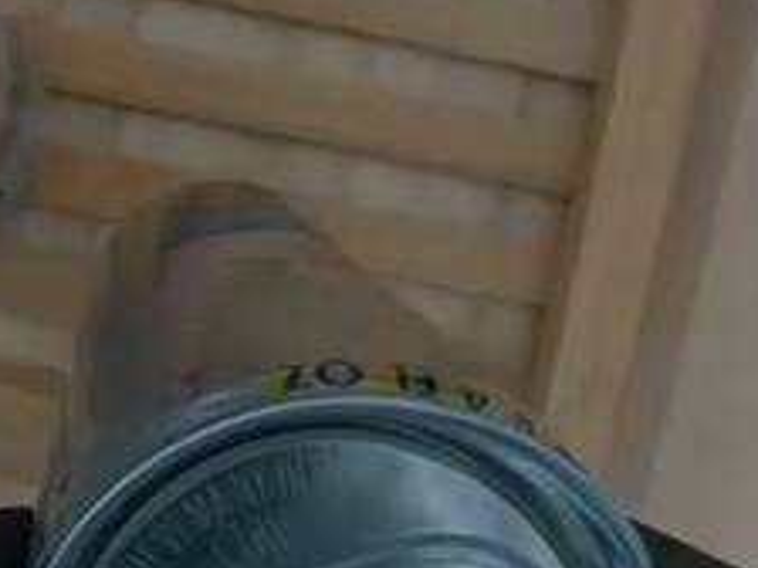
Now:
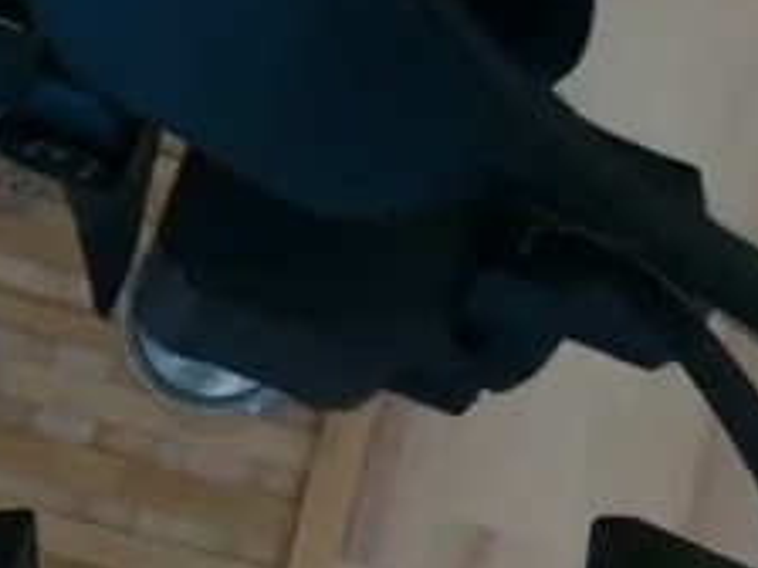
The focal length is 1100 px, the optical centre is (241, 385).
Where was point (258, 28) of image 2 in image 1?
moved
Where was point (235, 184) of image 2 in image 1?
moved
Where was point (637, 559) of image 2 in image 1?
on the gripper
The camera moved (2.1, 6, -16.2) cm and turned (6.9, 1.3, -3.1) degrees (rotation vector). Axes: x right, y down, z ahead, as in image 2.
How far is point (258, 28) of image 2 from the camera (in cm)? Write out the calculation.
In image 1: it moved, so can't triangulate
Estimated depth ≈ 11.4 cm
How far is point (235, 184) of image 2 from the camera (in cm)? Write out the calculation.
In image 1: it moved, so can't triangulate
Estimated depth ≈ 16.4 cm
